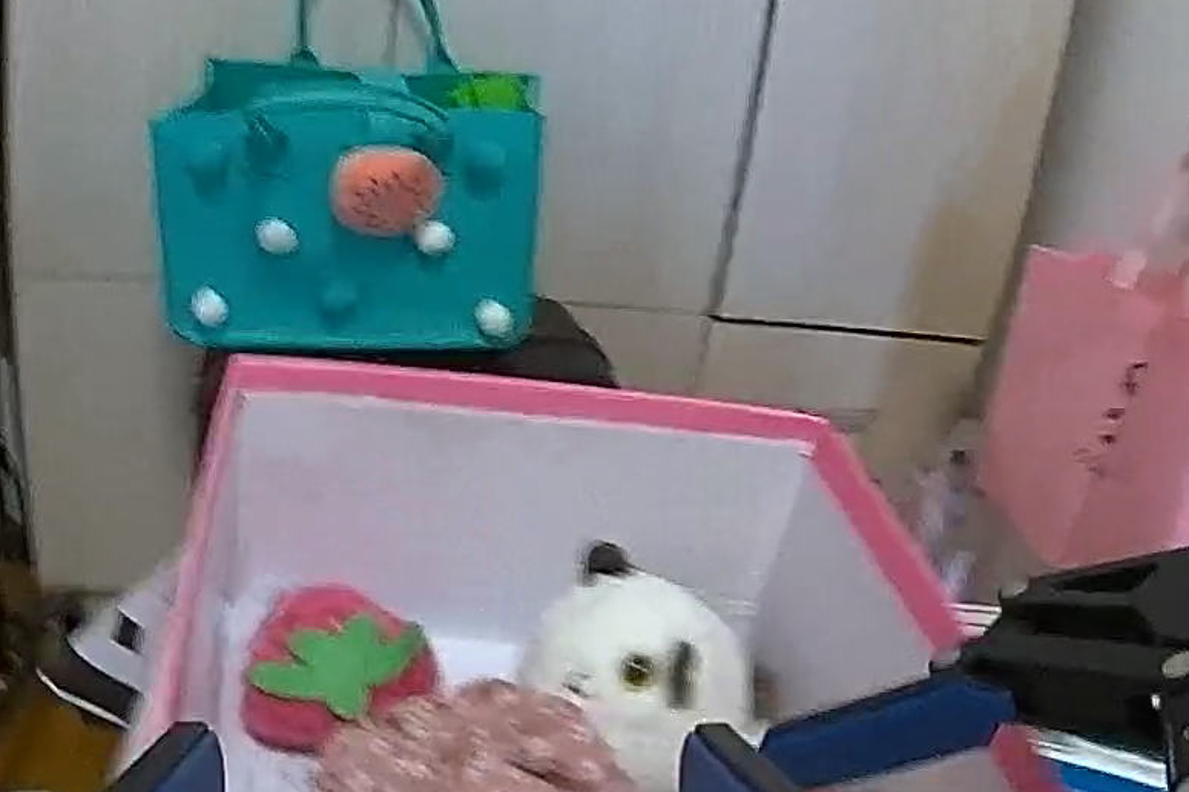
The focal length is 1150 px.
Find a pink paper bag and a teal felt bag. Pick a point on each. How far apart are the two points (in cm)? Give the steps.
Pink paper bag: pixel (1117, 430), depth ≈ 85.0 cm
Teal felt bag: pixel (350, 215), depth ≈ 83.7 cm
Difference across the image ≈ 65.9 cm
Depth difference = 85.0 - 83.7 = 1.3 cm
Straight-line distance = √(difference across the image² + depth difference²) = √(65.9² + 1.3²) = 65.9 cm
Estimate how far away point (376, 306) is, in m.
0.907
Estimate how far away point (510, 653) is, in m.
0.417
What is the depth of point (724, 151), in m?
1.060
